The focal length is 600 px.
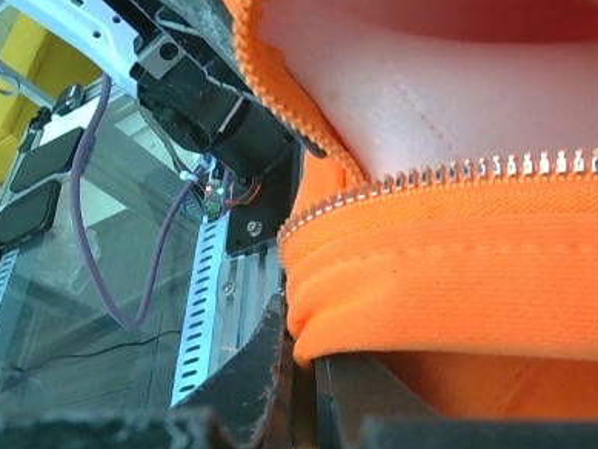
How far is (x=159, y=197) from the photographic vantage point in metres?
0.661

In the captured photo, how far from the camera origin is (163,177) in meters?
0.678

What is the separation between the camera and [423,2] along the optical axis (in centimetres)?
11.1

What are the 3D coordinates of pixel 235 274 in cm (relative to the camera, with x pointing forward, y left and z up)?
(51.2, 5.4, -4.3)

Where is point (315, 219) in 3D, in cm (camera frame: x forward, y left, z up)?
(11.0, -0.3, 0.1)

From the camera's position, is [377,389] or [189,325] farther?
[189,325]

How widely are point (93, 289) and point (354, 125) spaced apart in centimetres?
58.2

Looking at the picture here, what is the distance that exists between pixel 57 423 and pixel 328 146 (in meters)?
0.093

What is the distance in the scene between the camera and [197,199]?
60.5 cm

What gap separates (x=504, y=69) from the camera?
4.41 inches

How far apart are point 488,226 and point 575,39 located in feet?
0.154

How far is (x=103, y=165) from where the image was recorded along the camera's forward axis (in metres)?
0.783

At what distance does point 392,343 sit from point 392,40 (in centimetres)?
5.9

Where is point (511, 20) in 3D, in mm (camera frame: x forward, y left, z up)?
(111, -40, 38)

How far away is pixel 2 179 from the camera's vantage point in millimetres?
2805

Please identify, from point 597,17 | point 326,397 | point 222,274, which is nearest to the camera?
point 326,397

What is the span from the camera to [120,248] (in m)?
0.654

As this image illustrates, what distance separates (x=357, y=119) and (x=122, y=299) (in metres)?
0.530

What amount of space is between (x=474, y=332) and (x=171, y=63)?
0.407 metres

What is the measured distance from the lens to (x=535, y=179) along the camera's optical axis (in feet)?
0.289

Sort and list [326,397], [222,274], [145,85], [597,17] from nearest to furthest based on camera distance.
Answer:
[326,397], [597,17], [145,85], [222,274]

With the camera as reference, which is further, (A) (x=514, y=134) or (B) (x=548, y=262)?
(A) (x=514, y=134)

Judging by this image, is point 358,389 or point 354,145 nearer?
point 358,389
